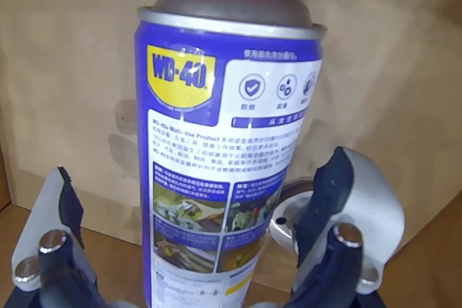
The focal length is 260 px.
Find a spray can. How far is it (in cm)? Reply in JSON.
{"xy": [228, 51], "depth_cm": 6.1}
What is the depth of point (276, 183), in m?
0.091
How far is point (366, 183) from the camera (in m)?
0.083
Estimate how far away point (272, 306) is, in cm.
6.3
